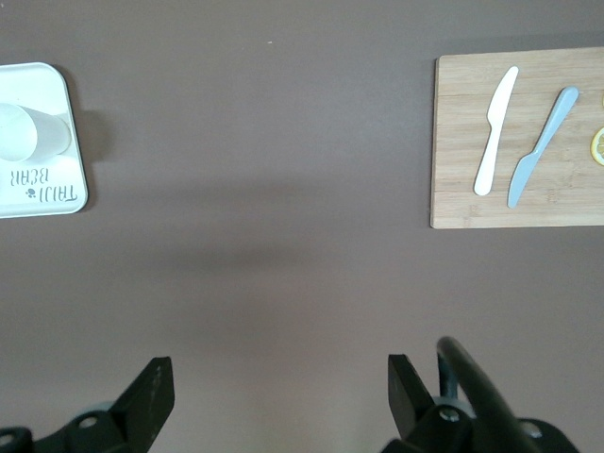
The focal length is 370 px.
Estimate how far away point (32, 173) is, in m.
0.564
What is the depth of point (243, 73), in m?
0.518
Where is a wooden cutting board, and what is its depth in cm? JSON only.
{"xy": [562, 193], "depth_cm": 51.7}
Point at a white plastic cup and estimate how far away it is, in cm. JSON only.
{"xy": [42, 143], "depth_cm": 48.4}
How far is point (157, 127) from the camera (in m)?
0.541
